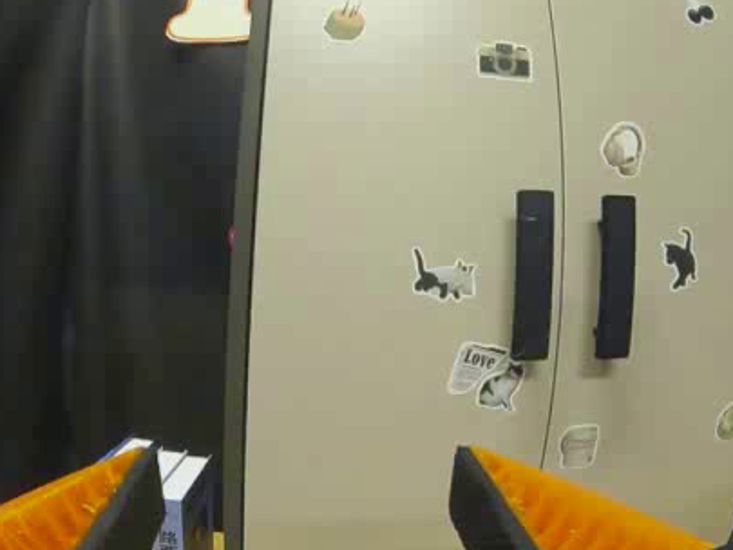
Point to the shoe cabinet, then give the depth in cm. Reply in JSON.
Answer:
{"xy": [399, 303], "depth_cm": 44.4}

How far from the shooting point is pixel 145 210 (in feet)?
2.866

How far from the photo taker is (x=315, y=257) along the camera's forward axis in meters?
0.438

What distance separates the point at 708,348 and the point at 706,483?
160 mm

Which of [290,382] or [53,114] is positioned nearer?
[290,382]

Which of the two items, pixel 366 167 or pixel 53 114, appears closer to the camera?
pixel 366 167

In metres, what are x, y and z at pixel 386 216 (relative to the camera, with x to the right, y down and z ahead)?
(0.016, -0.051, 0.440)

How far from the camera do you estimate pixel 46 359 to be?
2.578 feet

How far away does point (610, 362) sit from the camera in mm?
453

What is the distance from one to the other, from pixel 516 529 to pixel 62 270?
87.2cm

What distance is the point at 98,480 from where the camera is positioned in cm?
12.5

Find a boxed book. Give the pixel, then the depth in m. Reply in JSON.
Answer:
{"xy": [178, 536], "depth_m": 0.521}

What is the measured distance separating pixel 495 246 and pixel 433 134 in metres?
0.111

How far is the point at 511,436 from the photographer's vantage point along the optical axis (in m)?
0.456

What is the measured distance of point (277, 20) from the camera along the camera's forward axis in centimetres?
43.1

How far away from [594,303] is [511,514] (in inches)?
14.41

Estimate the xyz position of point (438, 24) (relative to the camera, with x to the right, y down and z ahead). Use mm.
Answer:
(65, -234, 437)

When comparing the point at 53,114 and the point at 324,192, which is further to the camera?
the point at 53,114

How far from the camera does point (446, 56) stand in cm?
43.8
